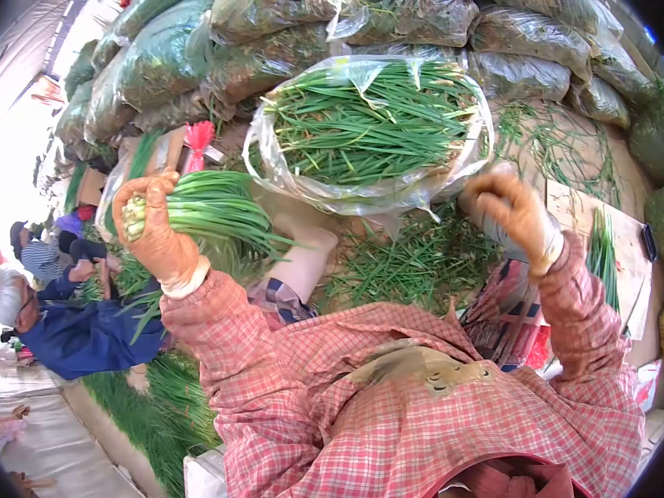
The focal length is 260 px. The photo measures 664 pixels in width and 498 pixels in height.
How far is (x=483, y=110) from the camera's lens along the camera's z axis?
48.9 cm

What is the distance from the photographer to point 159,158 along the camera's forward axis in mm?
833

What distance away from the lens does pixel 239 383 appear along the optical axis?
9.40 inches

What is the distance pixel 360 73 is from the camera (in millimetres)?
483

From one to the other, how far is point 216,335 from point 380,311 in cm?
35.9

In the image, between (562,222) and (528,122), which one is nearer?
(562,222)

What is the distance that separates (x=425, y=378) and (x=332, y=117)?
21.54 inches

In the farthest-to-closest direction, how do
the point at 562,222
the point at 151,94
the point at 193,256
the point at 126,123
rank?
the point at 126,123, the point at 151,94, the point at 562,222, the point at 193,256

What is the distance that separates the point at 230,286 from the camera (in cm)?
25.5

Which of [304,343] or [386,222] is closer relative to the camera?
[304,343]

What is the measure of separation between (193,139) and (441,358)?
1078mm

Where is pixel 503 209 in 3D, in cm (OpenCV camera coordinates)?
(18.4, -4.2, 22.7)

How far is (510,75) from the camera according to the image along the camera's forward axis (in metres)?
0.63

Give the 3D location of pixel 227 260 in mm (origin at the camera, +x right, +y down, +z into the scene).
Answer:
(-202, 21, 464)

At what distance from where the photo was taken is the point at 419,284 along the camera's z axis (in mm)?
771

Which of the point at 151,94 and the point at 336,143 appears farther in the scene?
the point at 151,94

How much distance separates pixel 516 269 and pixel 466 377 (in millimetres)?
238

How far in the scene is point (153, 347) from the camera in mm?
846

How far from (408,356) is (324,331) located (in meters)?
0.18

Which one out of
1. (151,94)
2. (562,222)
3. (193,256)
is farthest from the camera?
(151,94)

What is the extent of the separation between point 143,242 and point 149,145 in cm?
108.4

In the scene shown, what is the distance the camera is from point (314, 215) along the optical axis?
919 millimetres

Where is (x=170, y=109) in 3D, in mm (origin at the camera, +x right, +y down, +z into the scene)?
(-720, -627, 845)
